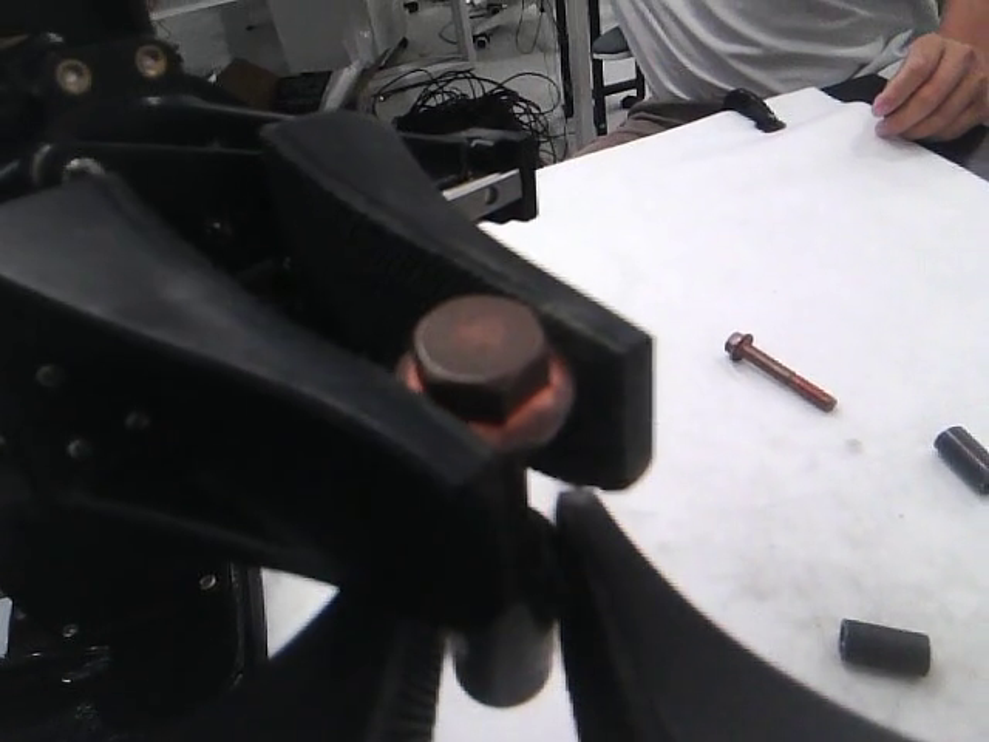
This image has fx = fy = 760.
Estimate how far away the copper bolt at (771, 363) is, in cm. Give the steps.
Physical span ~ 7.1 cm
Opposite edges: (729, 340), (835, 399)
Span in pixels = sqrt((835 - 729)**2 + (399 - 340)**2) = 121 px
Depth = focal length * physical span / span in pixels = 760 * 7.1 / 121 = 44.6 cm
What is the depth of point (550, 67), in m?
2.762
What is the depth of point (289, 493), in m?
0.090
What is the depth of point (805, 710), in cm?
6.4
